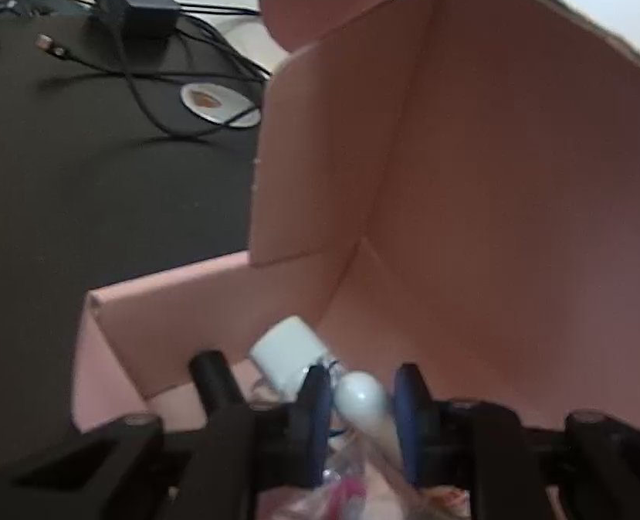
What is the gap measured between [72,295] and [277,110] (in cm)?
12.4

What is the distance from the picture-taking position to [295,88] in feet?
0.458

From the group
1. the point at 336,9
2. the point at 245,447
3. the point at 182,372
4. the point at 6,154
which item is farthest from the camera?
the point at 6,154

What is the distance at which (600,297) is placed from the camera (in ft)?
0.463

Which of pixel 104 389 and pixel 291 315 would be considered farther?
pixel 291 315

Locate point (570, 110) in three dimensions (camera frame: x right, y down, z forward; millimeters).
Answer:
(60, -36, 126)

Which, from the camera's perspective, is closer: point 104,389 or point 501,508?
point 501,508

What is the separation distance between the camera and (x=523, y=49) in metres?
0.127

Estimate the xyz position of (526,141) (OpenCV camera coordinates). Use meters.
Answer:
(0.053, -0.031, 0.139)

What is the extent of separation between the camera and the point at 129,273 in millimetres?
237

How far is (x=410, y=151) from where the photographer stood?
0.562 ft

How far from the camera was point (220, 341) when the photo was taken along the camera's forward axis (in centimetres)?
19.4

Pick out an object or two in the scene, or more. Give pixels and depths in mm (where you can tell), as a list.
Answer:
- white plug (285, 348): 206 mm
- box (509, 220): 154 mm
- power brick (138, 11): 403 mm
- clear packet (347, 498)
- black cylinder (211, 375): 184 mm
- slim white tube (366, 398)

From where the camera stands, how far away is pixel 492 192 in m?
0.155

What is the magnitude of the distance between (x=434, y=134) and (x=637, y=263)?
0.224 feet

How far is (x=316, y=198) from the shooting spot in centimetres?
17.5

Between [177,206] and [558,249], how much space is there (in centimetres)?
19.9

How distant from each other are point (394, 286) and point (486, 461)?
128mm
